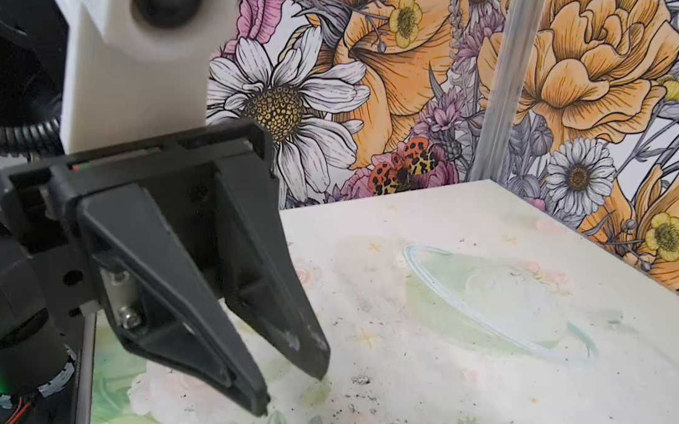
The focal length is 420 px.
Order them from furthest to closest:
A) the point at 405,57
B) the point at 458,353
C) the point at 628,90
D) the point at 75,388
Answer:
the point at 405,57, the point at 628,90, the point at 458,353, the point at 75,388

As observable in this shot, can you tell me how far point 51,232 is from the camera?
0.151m

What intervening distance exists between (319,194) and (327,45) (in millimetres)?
227

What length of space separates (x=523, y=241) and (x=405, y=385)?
36.1 cm

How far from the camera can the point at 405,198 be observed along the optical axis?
75.9 centimetres

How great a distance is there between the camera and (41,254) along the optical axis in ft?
0.494

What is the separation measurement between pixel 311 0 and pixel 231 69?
0.481ft

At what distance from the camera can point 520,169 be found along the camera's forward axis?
84.8cm

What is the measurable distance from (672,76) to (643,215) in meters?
0.176

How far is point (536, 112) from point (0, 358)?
0.843 metres

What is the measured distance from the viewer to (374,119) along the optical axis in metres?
0.772

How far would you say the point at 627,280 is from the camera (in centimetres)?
56.8

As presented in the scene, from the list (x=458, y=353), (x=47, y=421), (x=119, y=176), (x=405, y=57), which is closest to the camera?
(x=119, y=176)

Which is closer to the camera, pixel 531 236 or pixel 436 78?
pixel 531 236

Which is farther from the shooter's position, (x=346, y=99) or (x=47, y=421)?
(x=346, y=99)

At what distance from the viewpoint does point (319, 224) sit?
661 millimetres

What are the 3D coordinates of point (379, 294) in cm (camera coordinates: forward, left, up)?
(51.4, -5.0, -10.1)

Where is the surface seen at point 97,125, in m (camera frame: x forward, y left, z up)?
(0.151, 0.083, 0.026)

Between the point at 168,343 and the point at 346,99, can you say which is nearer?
the point at 168,343

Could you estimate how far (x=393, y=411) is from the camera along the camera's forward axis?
0.363 m

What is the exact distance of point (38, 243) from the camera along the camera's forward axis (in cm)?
15.0

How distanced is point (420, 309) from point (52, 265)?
40.9 centimetres

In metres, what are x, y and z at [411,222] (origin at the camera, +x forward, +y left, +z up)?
(0.686, -0.118, -0.022)
